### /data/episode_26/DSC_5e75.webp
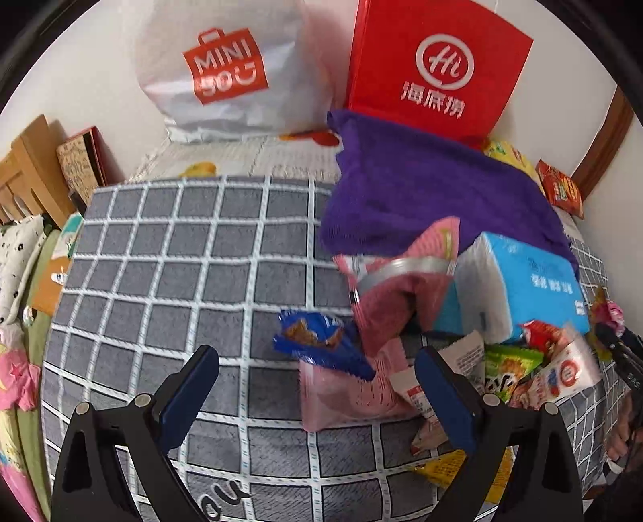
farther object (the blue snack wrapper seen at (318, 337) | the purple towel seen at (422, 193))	The purple towel
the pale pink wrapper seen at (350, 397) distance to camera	13 centimeters
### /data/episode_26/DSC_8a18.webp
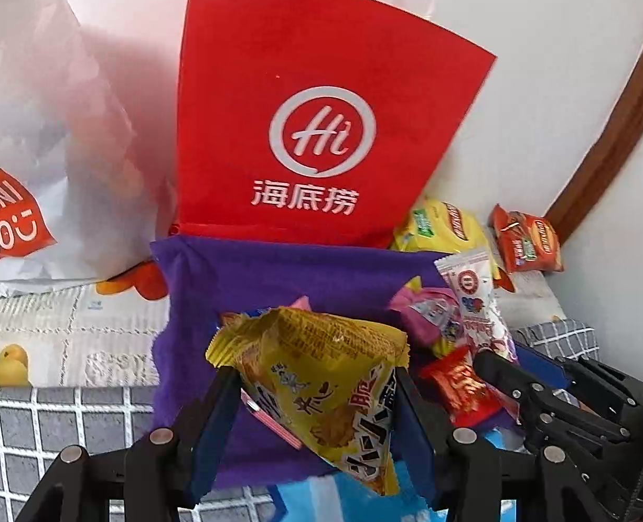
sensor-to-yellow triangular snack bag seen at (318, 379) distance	10 centimeters
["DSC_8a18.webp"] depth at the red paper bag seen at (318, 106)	22 centimeters
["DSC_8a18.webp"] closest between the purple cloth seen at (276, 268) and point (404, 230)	The purple cloth seen at (276, 268)
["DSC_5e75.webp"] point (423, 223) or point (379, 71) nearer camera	Point (423, 223)
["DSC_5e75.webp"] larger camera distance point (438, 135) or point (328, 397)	Point (438, 135)
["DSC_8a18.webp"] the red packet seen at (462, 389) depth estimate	24 centimeters
